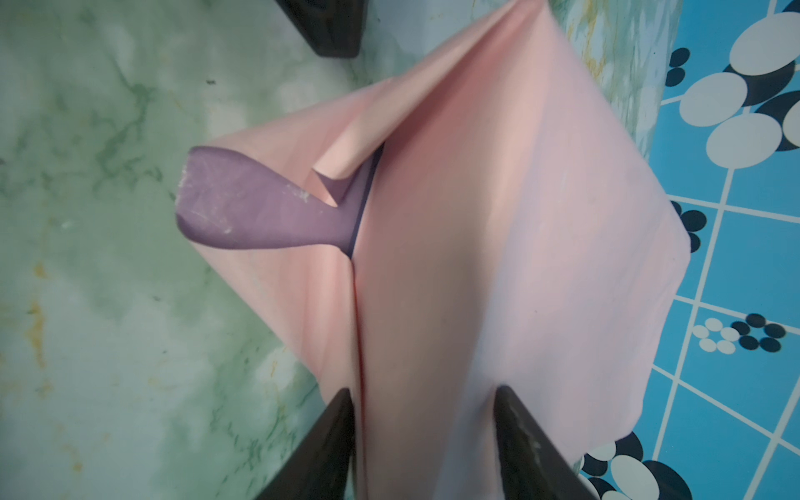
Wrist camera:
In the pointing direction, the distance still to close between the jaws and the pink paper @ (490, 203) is 6 millimeters.
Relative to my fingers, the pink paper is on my right.
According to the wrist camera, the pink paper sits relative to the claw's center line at 64 millimeters up.
